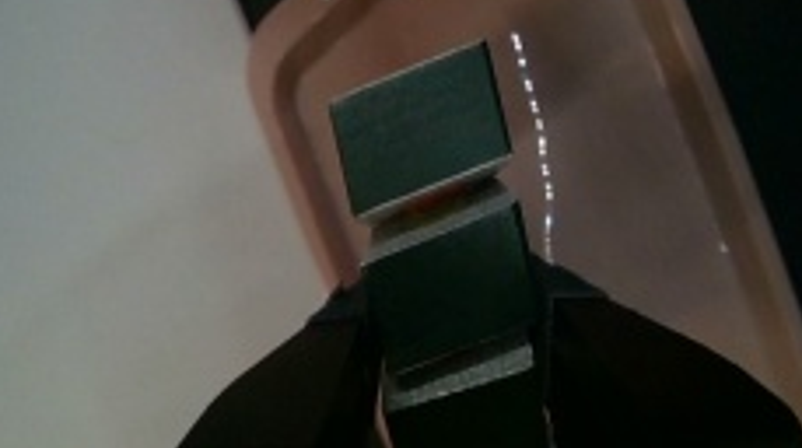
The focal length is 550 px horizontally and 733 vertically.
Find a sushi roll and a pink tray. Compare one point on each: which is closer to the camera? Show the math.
Sushi roll: pixel (425, 141), depth ≈ 10.7 cm
Pink tray: pixel (660, 113), depth ≈ 20.6 cm
Compare the depths: 10.7 < 20.6
Closer: sushi roll
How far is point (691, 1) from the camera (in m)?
0.206
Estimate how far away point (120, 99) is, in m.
0.218
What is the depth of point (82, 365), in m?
0.224
